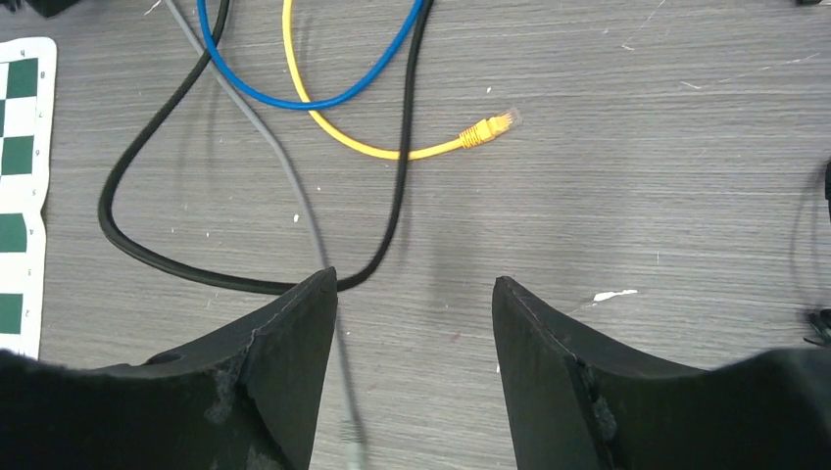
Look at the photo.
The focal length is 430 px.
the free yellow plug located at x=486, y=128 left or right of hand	Right.
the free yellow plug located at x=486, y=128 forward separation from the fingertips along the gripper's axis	16.0 cm.
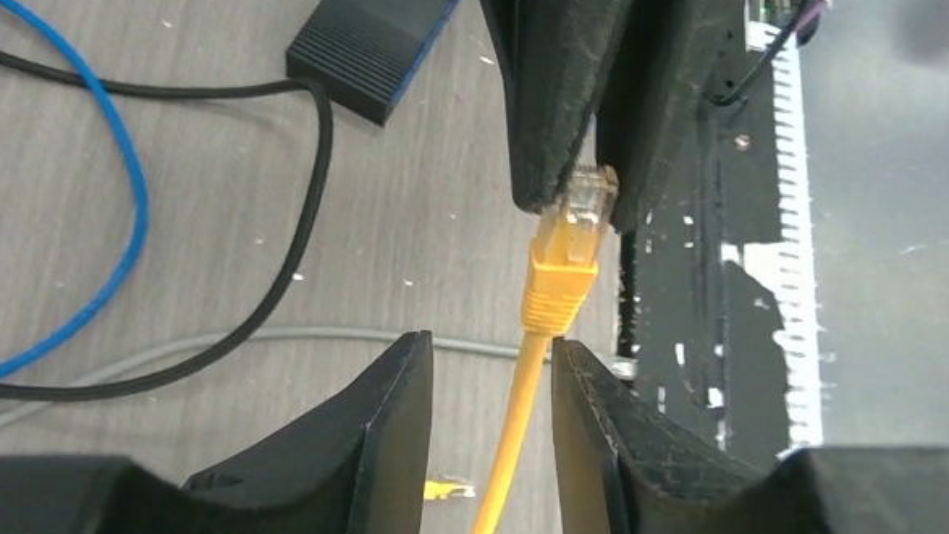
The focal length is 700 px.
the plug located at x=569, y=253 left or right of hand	Right.
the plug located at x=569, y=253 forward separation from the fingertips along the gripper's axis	0.9 cm.
